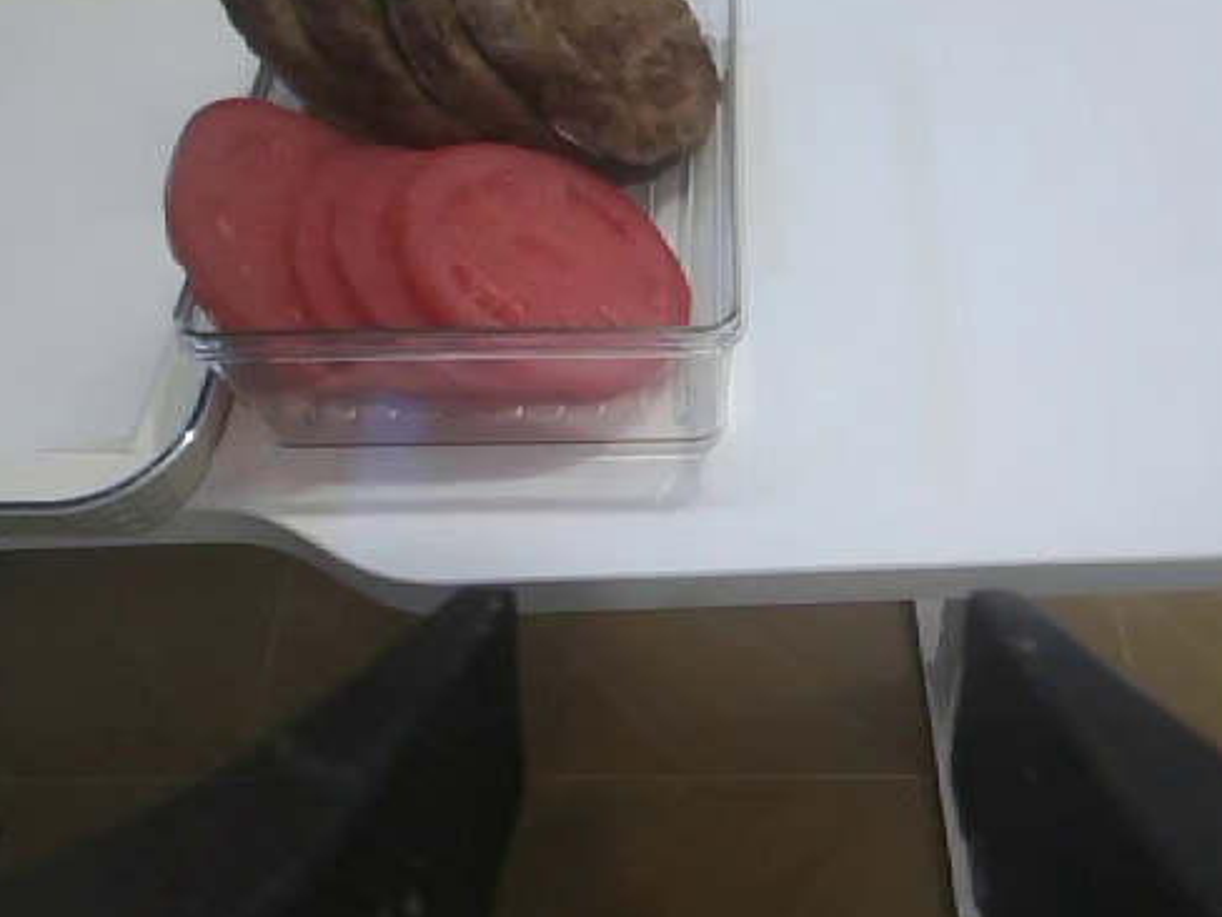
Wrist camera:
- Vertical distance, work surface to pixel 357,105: 1.6 inches
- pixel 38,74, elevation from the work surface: 0.0 inches
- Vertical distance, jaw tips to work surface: 6.0 inches
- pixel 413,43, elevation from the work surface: 2.2 inches
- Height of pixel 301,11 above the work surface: 2.5 inches
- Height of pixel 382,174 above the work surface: 1.7 inches
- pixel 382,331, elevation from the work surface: 1.9 inches
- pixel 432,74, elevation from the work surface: 2.0 inches
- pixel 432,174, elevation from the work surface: 1.8 inches
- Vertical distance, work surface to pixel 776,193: 0.0 inches
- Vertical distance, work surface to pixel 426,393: 1.0 inches
